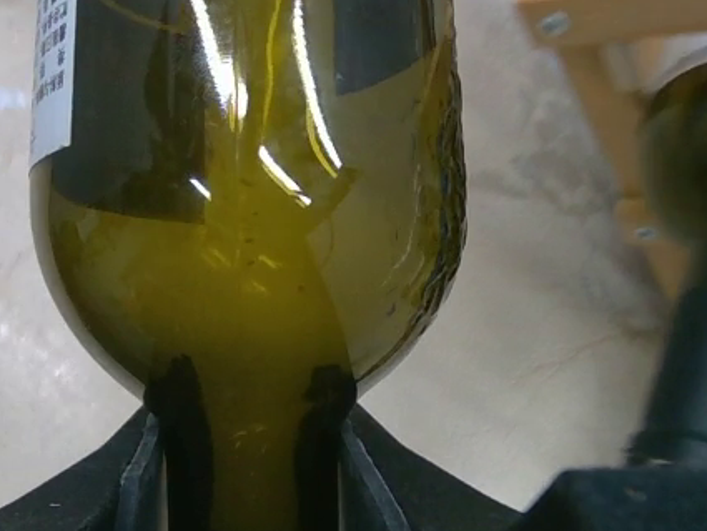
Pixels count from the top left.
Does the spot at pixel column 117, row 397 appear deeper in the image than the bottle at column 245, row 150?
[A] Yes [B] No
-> A
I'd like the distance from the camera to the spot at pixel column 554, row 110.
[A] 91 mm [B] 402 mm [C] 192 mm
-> B
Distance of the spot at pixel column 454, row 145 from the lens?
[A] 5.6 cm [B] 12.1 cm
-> B
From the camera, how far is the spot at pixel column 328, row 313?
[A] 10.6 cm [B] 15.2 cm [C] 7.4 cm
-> A
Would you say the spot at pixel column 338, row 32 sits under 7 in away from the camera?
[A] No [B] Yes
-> B
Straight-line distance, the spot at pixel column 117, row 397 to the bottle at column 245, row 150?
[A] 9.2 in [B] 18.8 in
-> A
